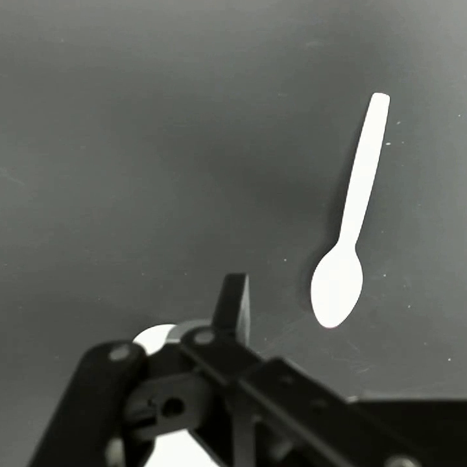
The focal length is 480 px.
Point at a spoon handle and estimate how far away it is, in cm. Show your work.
Pixel: (369, 146)
Edge pixels: (347, 243), (381, 93)
Size in the image = sqrt((381 - 347)^2 + (243 - 93)^2) = 154 px
Physical size ≈ 9.2 cm
Depth = focal length * physical size / size in the image = 480 * 9.2 / 154 = 28.7 cm
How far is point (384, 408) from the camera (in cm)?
9.4
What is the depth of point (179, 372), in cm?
11.0
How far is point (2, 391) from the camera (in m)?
0.347
